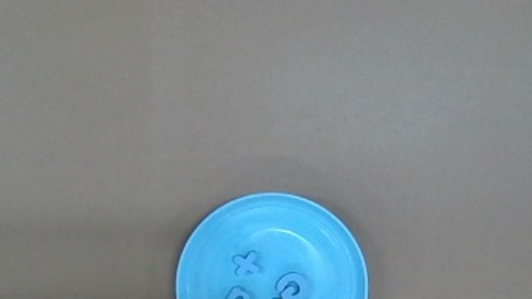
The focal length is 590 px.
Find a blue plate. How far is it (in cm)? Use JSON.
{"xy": [280, 226], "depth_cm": 61.7}
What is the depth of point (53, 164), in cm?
61.7
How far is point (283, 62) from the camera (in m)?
0.60
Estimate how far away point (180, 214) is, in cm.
62.2
